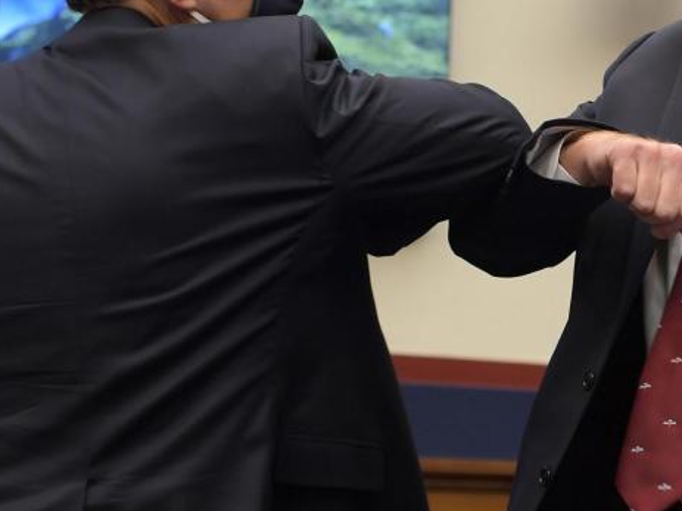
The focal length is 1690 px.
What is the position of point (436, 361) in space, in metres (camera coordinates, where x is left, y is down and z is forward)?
(-0.25, 0.28, 4.45)

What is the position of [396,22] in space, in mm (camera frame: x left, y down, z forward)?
(-147, -613, 4422)

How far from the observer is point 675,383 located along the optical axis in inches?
71.8

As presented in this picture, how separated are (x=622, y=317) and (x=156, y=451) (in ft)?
1.83

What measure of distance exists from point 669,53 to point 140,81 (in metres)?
0.72

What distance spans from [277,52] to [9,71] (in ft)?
1.01

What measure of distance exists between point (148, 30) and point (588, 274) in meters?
0.59

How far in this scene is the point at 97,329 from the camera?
5.58 feet

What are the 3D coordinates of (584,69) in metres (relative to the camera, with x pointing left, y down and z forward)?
(-0.69, -0.52, 4.72)

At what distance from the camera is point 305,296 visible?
1754 millimetres

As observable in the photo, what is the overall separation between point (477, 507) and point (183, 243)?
2664 mm

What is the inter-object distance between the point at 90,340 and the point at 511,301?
296 centimetres

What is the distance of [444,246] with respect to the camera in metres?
4.52

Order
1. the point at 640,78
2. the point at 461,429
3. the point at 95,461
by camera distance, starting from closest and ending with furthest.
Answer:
the point at 95,461
the point at 640,78
the point at 461,429

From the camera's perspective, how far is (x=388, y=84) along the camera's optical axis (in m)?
1.75

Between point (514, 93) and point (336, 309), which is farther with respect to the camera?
point (514, 93)

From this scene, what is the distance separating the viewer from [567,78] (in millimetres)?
4704

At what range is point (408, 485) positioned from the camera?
1.83 m

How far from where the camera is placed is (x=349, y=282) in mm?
1809

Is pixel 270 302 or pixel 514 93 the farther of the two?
pixel 514 93

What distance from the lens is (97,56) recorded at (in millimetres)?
1809

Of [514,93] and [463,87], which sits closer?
[463,87]

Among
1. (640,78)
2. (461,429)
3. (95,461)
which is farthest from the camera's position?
(461,429)
